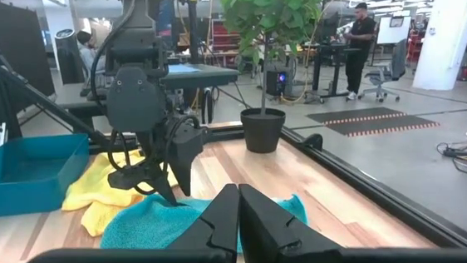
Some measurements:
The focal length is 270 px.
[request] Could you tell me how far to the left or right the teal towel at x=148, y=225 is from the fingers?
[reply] left 4.4 in
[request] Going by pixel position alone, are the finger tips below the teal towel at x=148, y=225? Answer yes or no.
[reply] no
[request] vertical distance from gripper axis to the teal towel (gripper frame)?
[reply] down 8.3 in
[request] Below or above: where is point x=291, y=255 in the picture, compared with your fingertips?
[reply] below
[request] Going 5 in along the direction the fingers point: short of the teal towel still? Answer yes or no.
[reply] yes
